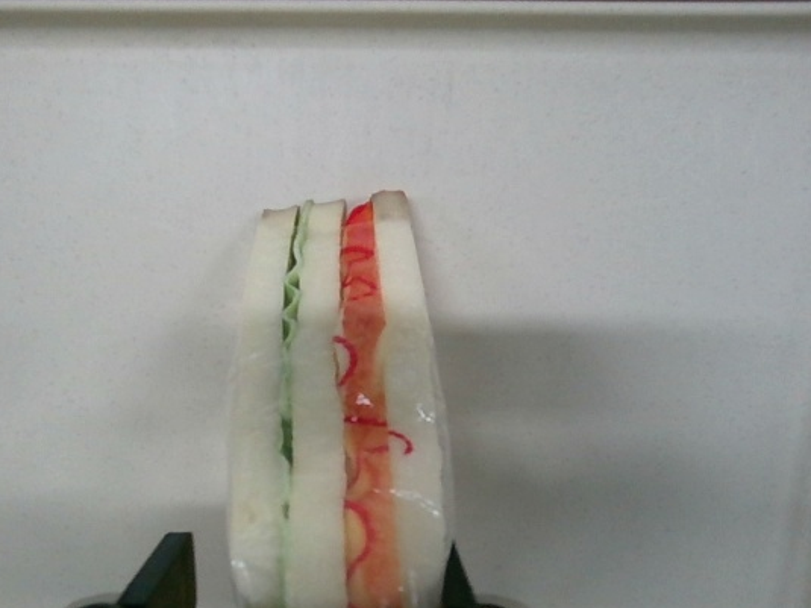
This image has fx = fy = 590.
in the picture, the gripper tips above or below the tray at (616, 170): below
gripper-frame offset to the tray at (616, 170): 0.09 m right, 0.11 m up, 0.04 m forward
